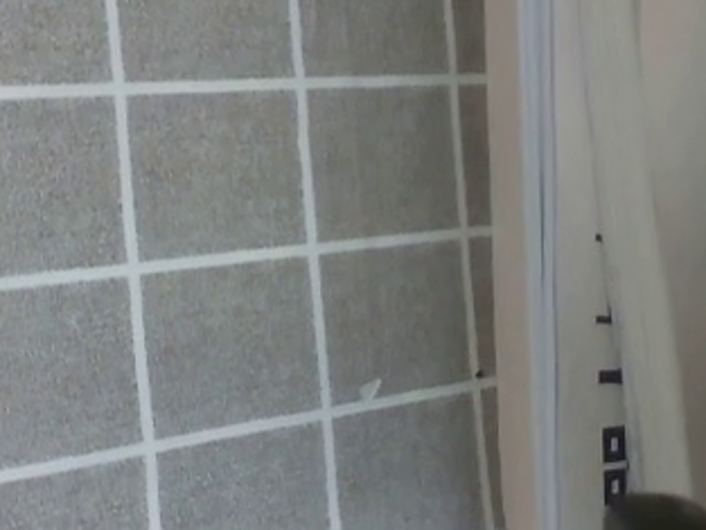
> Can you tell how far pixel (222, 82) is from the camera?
Pixel (222, 82) sits about 0.317 meters away.
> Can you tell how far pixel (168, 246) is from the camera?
Pixel (168, 246) sits about 0.307 meters away.
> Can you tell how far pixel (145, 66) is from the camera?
Pixel (145, 66) sits about 0.305 meters away.
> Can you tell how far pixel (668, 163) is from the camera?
Pixel (668, 163) sits about 0.319 meters away.
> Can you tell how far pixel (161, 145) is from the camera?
Pixel (161, 145) sits about 0.307 meters away.
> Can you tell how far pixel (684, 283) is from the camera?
Pixel (684, 283) sits about 0.322 meters away.
